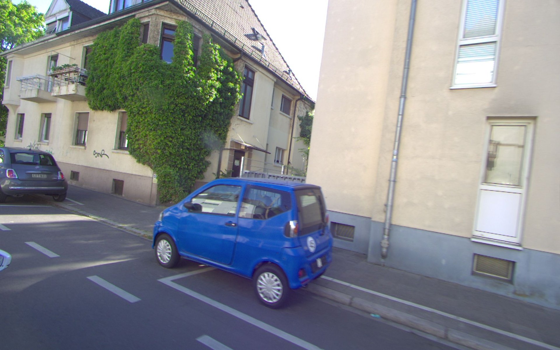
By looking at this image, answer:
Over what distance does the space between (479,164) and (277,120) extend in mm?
12757

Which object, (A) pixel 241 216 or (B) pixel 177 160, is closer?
(A) pixel 241 216

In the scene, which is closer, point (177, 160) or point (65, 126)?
point (177, 160)

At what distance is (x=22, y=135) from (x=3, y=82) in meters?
5.15

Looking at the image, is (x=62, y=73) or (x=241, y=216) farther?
(x=62, y=73)

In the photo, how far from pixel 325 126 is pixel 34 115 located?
57.6 feet

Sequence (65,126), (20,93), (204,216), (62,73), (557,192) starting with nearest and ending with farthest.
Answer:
(204,216) → (557,192) → (62,73) → (65,126) → (20,93)

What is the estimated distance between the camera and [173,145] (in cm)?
1071

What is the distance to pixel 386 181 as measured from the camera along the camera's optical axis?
6.11 m

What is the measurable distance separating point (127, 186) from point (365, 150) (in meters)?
9.10

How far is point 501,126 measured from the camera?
17.5ft

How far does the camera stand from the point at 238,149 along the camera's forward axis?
1371 centimetres

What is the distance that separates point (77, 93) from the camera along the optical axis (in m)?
12.2

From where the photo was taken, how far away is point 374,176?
6.89m

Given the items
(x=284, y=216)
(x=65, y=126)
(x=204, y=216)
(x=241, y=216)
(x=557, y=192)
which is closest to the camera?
(x=284, y=216)

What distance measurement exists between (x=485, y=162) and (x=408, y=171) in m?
1.34

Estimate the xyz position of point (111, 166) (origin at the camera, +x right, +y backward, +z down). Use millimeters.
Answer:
(-7010, -11892, -627)

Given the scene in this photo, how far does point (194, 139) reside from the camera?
11522 mm

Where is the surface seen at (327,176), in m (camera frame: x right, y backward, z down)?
(1.19, -7.47, -0.15)

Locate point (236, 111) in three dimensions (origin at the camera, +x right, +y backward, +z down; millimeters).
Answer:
(-2086, -13295, -3150)

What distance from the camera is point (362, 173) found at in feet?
23.0

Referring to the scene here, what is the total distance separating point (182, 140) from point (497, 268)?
1011 cm

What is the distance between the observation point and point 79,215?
307 inches
